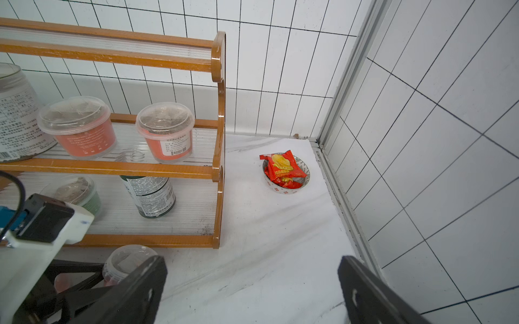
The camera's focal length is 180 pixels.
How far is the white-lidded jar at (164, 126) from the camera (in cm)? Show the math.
Actual size ≈ 8.8 cm
Opposite edges: (161, 162), (167, 102)
Apparent size = √((167 - 161)² + (162 - 102)²) = 60 px
Depth = focal length · actual size / apparent size = 180 · 8.8 / 60 = 26.4 cm
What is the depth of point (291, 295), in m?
0.32
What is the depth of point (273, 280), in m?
0.33
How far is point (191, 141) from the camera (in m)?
0.29
